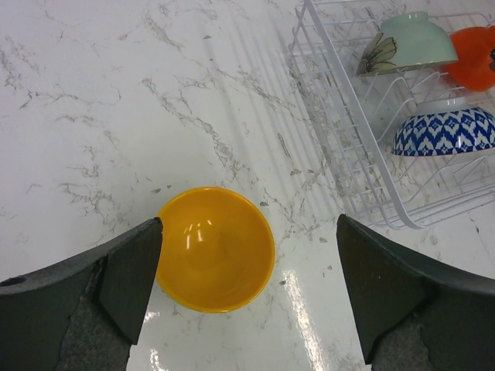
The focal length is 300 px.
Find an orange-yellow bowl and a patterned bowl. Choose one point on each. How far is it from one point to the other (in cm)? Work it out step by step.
Orange-yellow bowl: at (217, 258), depth: about 30.3 cm
Patterned bowl: at (449, 127), depth: about 32.0 cm
Offset across the image: about 28.0 cm
Depth offset = 32.0 - 30.3 = 1.7 cm
Straight-line distance = sqrt(offset across the image^2 + depth offset^2) = sqrt(28.0^2 + 1.7^2) = 28.1 cm
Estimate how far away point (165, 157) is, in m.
0.358
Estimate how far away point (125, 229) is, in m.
0.324
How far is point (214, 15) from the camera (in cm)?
44.0
